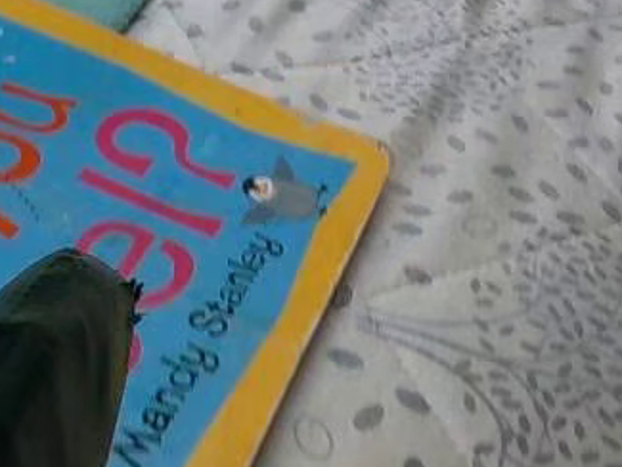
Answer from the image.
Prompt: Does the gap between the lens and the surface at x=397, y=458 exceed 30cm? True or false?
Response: false

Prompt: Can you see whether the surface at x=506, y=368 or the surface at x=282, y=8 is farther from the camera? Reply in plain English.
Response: The more distant is the surface at x=282, y=8.

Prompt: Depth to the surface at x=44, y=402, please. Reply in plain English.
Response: 6.8cm.

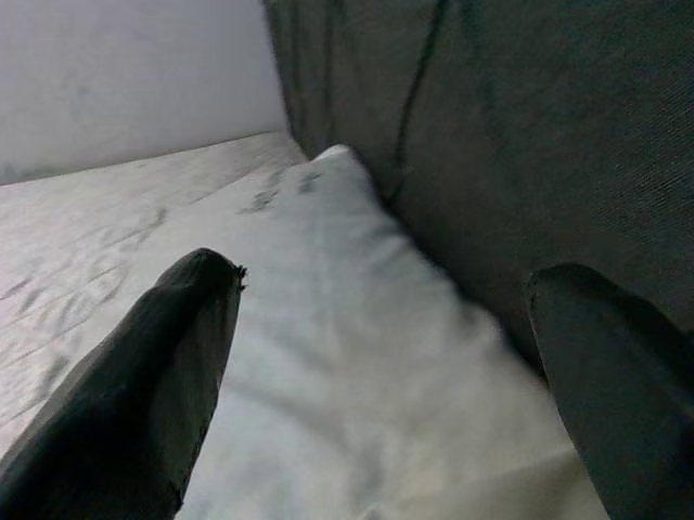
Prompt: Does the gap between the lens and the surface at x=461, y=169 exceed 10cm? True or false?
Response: true

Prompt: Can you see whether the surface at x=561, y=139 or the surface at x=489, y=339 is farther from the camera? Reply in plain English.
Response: The more distant is the surface at x=489, y=339.

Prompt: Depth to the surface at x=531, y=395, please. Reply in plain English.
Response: 20.5cm.

